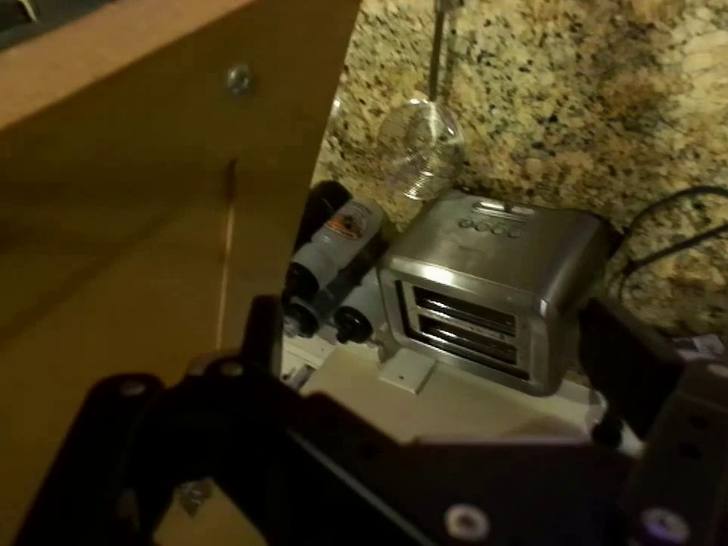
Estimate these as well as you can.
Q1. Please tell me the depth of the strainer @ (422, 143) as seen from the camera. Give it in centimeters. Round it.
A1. Around 85 cm

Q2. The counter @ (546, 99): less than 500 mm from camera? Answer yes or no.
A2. No

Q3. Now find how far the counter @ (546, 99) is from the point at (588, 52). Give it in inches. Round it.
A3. Around 3 in

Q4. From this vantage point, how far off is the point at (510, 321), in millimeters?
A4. Around 714 mm

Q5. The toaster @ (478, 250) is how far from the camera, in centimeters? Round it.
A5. Around 75 cm

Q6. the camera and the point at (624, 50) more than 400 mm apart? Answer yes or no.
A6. Yes

